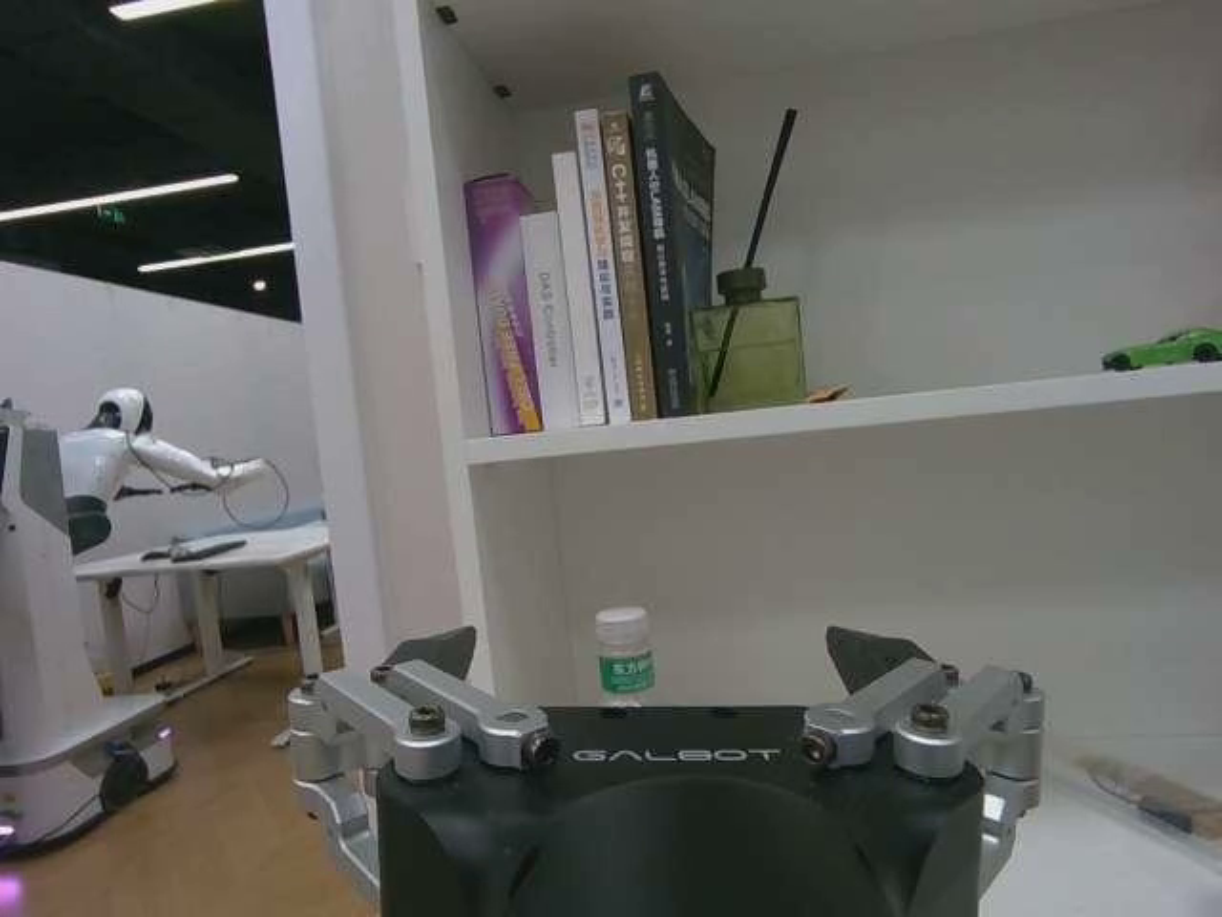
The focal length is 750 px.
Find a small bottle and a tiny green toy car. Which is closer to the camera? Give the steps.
Small bottle: at (625, 658), depth ≈ 55.3 cm
Tiny green toy car: at (1190, 344), depth ≈ 50.0 cm
Depths: 50.0 < 55.3
Closer to the camera: tiny green toy car
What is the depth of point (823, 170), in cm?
71.5
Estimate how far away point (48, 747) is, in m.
2.227
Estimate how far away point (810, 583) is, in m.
0.747
